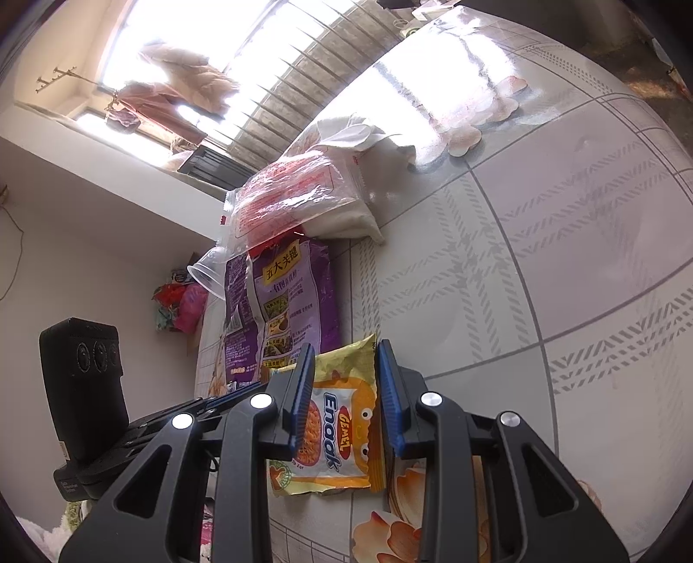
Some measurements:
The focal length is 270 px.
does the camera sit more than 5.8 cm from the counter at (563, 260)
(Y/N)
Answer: Y
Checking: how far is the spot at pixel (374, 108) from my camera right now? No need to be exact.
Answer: 25 cm
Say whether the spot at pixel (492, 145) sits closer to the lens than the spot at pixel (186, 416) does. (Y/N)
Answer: N
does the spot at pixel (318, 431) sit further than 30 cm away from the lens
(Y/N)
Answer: N
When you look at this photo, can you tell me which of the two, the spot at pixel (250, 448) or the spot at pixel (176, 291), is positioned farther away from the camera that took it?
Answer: The spot at pixel (176, 291)
